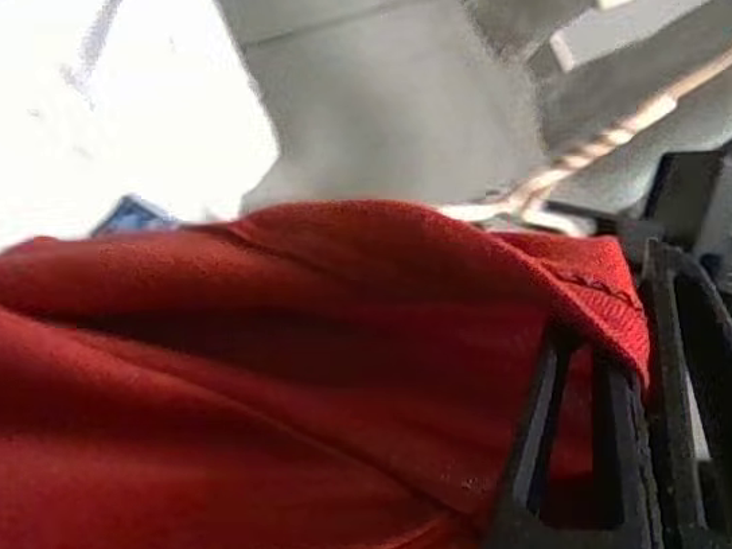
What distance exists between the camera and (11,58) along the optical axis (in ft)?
2.140

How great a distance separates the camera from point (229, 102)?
0.697m

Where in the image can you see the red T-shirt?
(92, 417)

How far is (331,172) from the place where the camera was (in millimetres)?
1291

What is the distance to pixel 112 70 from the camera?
2.183ft

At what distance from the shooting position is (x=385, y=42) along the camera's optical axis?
1429 mm

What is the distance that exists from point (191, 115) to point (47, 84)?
9.3 centimetres

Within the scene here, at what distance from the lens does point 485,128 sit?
1.507 metres

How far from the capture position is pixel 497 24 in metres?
0.896

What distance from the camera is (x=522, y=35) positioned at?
0.884 metres

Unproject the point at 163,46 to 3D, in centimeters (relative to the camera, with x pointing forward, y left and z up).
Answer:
(67.6, 13.9, 16.3)

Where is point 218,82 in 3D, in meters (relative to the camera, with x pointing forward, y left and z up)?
(0.695, 0.104, 0.143)
